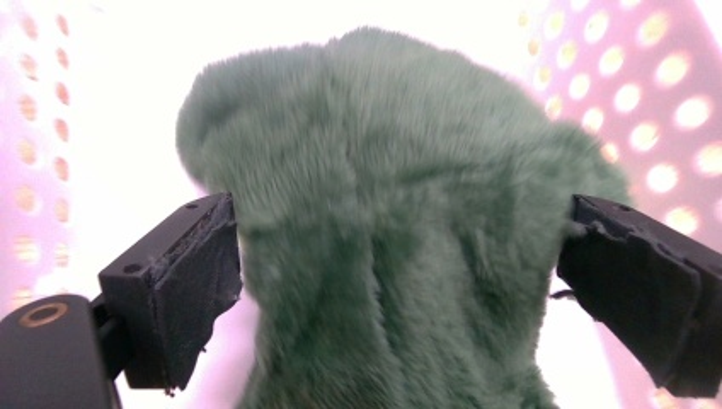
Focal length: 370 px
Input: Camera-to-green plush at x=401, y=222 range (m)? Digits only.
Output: 0.084
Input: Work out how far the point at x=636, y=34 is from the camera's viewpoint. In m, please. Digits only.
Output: 0.122
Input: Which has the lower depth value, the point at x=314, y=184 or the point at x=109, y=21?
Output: point at x=314, y=184
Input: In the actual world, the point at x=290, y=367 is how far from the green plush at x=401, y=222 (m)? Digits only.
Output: 0.041
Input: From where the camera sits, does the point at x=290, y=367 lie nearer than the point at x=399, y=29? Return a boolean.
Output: true
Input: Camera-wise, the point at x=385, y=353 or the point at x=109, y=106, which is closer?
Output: point at x=385, y=353
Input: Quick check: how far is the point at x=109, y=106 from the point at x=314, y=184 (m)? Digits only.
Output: 0.124
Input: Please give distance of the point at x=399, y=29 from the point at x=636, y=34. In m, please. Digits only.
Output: 0.100
